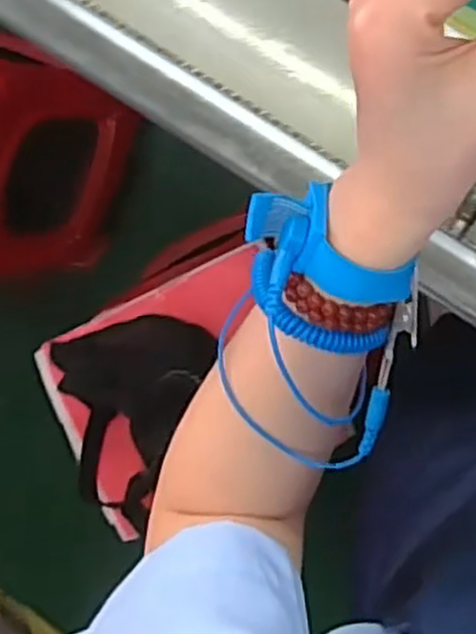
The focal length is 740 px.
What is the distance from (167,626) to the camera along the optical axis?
30.7cm

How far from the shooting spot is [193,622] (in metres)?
0.299

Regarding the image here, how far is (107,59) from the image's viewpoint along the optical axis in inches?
22.75

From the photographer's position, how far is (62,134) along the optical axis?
158.7 centimetres

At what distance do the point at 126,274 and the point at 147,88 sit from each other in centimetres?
87.6

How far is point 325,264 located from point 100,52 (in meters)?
0.384

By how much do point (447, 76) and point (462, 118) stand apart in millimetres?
16

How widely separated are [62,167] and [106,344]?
857mm

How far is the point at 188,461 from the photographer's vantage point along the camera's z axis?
0.364 m

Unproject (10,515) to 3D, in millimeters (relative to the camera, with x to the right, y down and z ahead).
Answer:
(-408, 340, 1559)

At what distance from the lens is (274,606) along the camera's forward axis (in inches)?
12.50

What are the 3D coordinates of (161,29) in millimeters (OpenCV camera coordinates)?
(-74, -269, 667)

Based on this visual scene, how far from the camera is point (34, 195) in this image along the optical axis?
162.1 cm

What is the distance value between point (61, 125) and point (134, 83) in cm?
105.2

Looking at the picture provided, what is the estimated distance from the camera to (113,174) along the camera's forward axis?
1.271m

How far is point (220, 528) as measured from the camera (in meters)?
0.344

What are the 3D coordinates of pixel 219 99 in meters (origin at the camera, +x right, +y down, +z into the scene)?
(-0.016, -0.172, 0.570)
